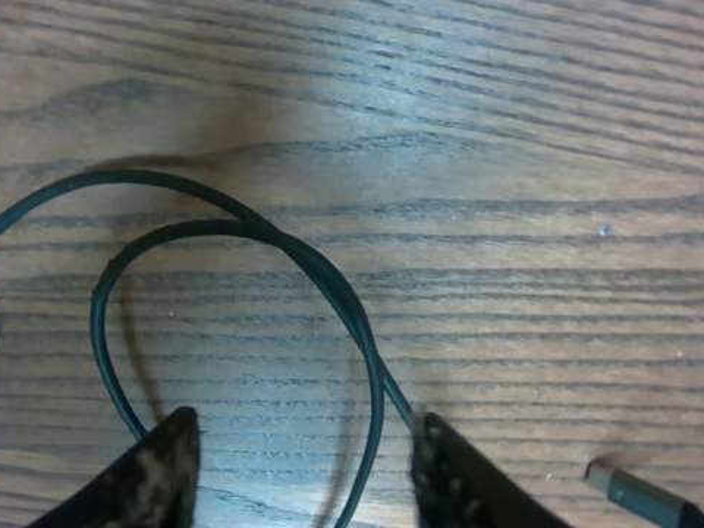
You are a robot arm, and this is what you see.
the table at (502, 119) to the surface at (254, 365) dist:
0.10 metres
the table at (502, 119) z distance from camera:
0.14 metres
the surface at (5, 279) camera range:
0.13 metres
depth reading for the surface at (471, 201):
0.14 metres
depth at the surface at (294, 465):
0.16 metres
